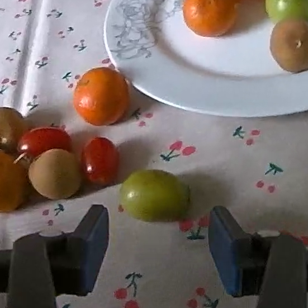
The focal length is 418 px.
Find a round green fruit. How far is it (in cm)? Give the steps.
Position in the image: (155, 194)
Edge pixels: (119, 195), (190, 195)
Apparent size = 190 − 119 = 71 px
Actual size ≈ 3.2 cm
Distance from the camera = focal length × actual size ÷ apparent size = 418 × 3.2 ÷ 71 = 18.8 cm
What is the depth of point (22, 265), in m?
0.078
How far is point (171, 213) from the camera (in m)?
0.177
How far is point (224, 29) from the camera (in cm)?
24.0
